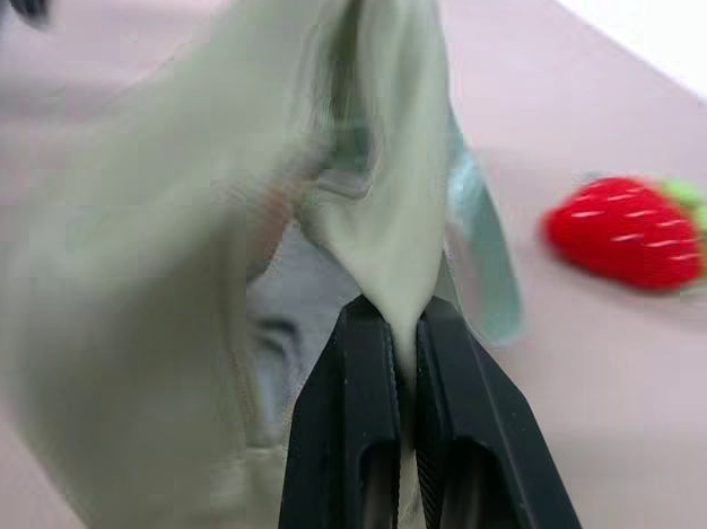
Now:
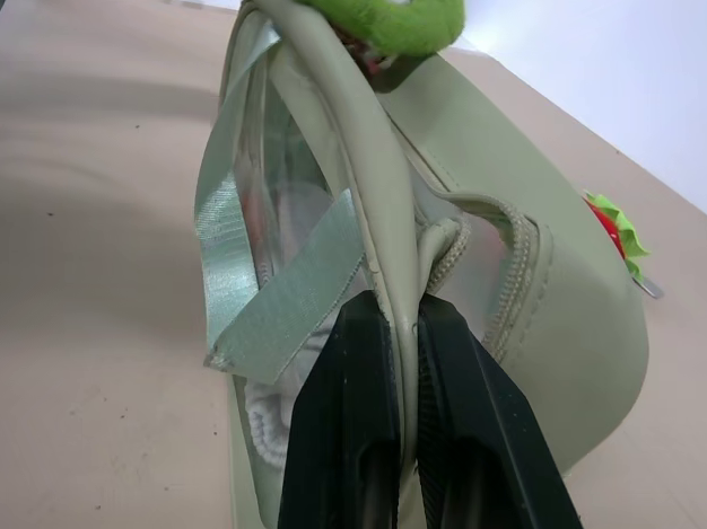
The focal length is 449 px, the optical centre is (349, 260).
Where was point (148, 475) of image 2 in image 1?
out of view
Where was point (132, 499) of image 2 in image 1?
out of view
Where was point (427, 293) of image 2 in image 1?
on the gripper
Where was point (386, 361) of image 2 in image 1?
on the gripper
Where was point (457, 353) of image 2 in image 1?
on the gripper
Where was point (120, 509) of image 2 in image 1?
out of view
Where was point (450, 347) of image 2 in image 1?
on the gripper
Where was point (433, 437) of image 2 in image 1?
on the gripper
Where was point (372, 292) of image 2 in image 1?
on the gripper
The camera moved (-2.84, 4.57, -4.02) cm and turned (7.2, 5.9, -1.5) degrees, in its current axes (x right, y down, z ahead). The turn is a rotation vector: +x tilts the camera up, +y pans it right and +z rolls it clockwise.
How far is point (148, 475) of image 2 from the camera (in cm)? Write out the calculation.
Match in image 1: out of view, so can't triangulate
Estimated depth ≈ 18.2 cm
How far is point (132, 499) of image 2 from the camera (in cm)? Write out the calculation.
Match in image 1: out of view, so can't triangulate
Estimated depth ≈ 17.4 cm
